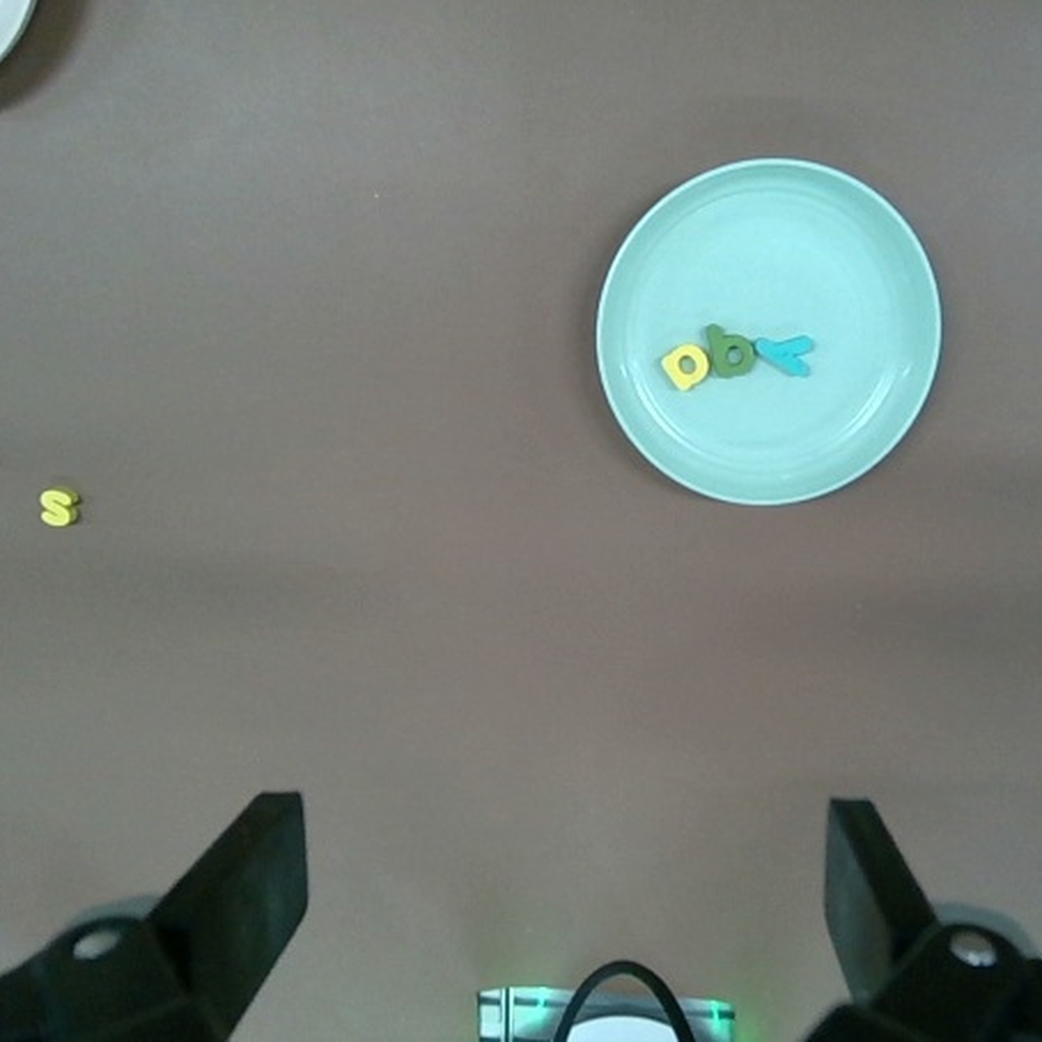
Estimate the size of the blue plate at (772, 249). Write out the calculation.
Real span ≈ 20.0 cm
Opposite edges: (768, 159), (768, 503)
Span in pixels = 503 - 159 = 344 px
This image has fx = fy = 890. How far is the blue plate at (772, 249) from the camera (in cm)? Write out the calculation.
Depth = focal length * real span / span in pixels = 890 * 20.0 / 344 = 51.7 cm
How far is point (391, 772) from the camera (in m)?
0.63
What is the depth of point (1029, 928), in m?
0.65
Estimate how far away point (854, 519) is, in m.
0.57
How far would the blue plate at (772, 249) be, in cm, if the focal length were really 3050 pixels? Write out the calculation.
Depth = focal length * real span / span in pixels = 3050 * 20.0 / 344 = 177.3 cm
